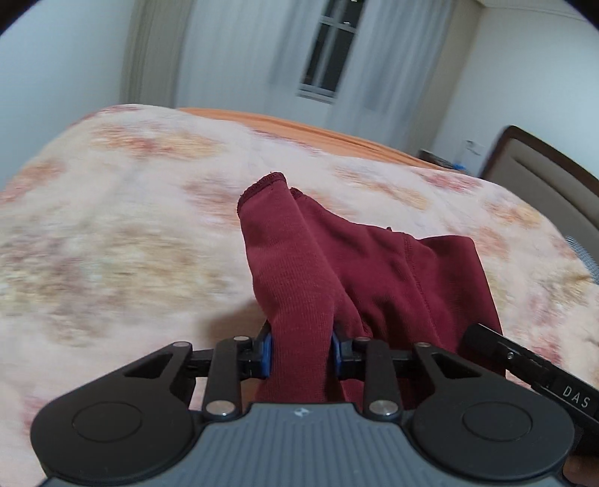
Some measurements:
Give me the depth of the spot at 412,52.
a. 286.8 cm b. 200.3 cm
b
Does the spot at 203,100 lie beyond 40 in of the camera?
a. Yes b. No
a
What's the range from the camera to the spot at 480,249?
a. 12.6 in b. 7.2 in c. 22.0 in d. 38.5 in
c
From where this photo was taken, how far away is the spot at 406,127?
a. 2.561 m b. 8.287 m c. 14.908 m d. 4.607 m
a
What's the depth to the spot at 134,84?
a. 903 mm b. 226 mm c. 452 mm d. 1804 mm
d
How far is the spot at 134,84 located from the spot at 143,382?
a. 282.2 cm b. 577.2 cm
a
